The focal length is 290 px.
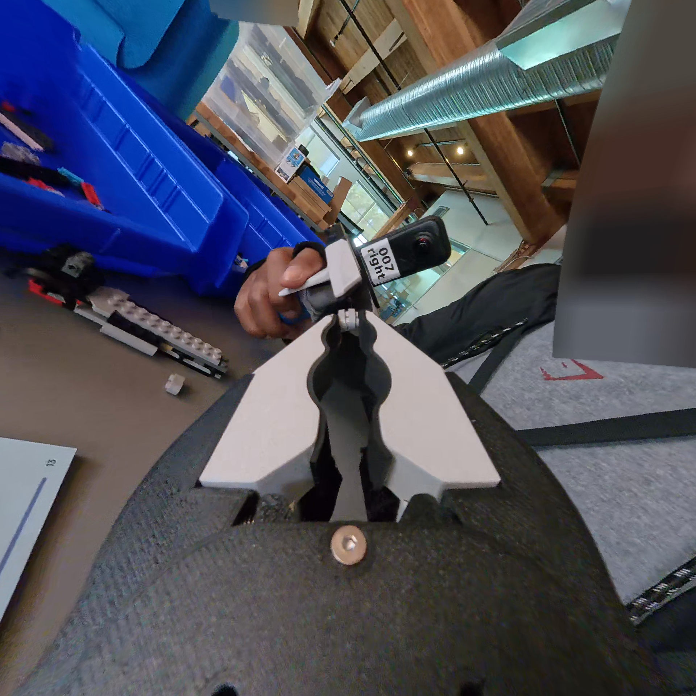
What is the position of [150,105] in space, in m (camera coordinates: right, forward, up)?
(-0.255, 0.378, 0.314)

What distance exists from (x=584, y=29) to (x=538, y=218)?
3179 millimetres

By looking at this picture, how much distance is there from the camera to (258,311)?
25.1 centimetres

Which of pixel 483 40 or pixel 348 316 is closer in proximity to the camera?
pixel 348 316

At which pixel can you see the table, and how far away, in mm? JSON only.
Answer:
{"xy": [94, 395], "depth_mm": 156}

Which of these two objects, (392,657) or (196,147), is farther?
(196,147)

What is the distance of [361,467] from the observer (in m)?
0.296

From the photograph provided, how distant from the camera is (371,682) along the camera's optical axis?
0.037 metres

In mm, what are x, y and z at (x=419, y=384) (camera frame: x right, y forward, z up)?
(22, 90, -11)

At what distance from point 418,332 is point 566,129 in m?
3.325

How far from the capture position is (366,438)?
357mm

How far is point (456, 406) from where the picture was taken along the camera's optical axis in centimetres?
8.3

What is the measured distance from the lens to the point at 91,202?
27.4cm

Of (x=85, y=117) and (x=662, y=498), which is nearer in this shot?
(x=662, y=498)

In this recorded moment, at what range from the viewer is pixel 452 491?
0.206 feet

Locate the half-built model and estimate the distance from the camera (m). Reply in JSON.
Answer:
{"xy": [150, 335], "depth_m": 0.200}

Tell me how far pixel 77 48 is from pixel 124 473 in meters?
0.439

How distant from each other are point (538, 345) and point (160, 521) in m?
0.314

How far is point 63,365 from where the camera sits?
0.156m
